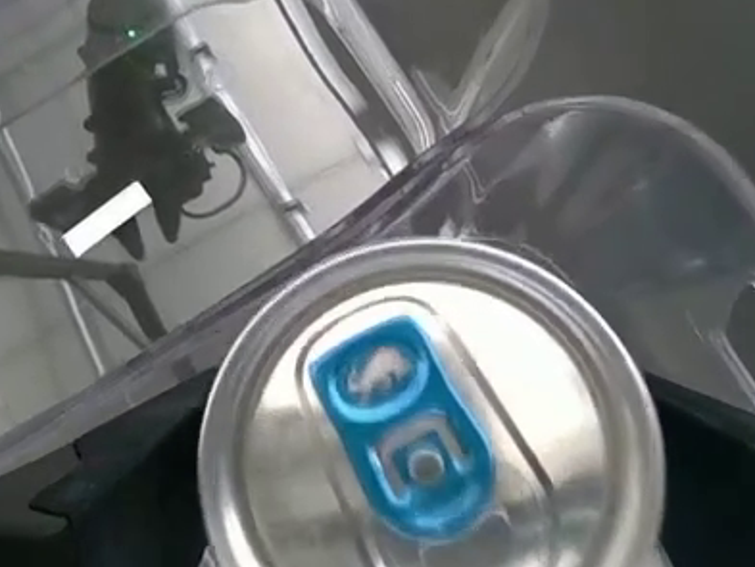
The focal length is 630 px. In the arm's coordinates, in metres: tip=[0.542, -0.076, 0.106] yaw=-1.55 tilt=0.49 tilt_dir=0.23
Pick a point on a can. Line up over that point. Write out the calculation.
Can: at (423, 435)
Spot straight below the gripper: (430, 388)
Offset right in the picture ≈ 0.000 m
Offset up in the picture ≈ -0.004 m
Picture right, in the arm's axes = (cos(yaw), sin(yaw)) = (cos(-1.55), sin(-1.55)) = (0.021, -1.000)
Picture up, in the arm's axes = (-sin(yaw), cos(yaw)) = (1.000, 0.021)
Move = offset right · picture right + offset up · picture up = 0.000 · (0.021, -1.000) + (-0.004) · (1.000, 0.021) = (-0.004, 0.000) m
New position = tip + move = (0.542, -0.076) + (-0.004, 0.000) = (0.538, -0.076) m
Distance to move = √((-0.004)² + 0.000²) = 0.004 m
Already lined up (within 0.02 m)? 0.004 < 0.02, so yes
